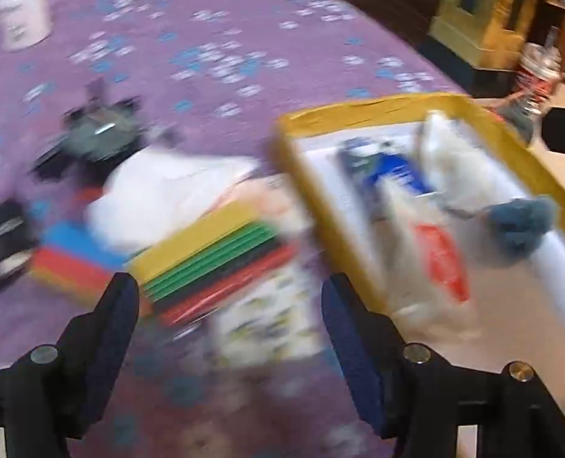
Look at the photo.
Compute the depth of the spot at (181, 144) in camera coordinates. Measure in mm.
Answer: about 311 mm
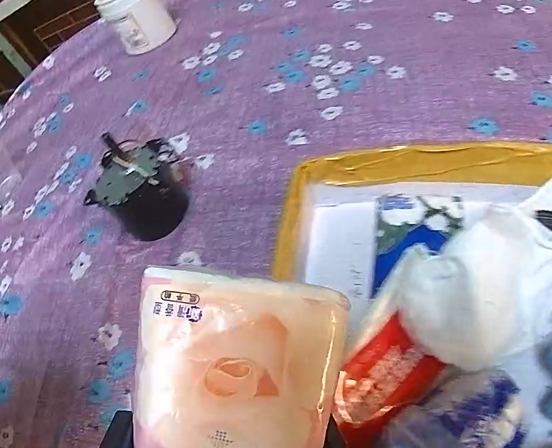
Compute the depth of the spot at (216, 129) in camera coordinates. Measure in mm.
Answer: about 401 mm
